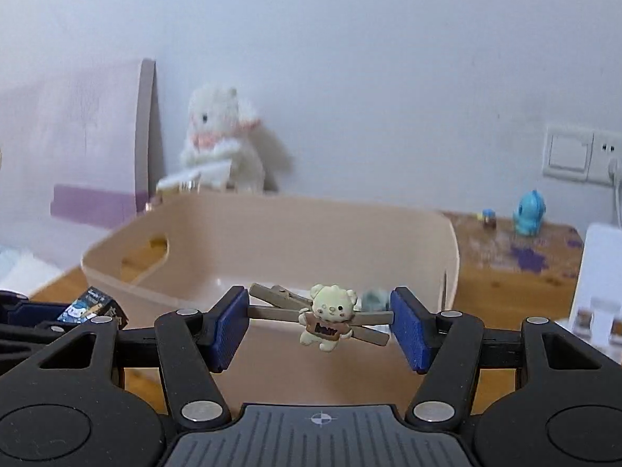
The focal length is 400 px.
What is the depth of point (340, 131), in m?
0.67
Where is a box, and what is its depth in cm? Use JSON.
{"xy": [224, 241], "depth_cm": 43.0}
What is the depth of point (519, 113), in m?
0.56
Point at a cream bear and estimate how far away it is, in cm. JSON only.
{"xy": [333, 305], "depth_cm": 13.0}
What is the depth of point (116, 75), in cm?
74.2
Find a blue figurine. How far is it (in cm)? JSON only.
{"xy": [529, 215], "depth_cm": 54.3}
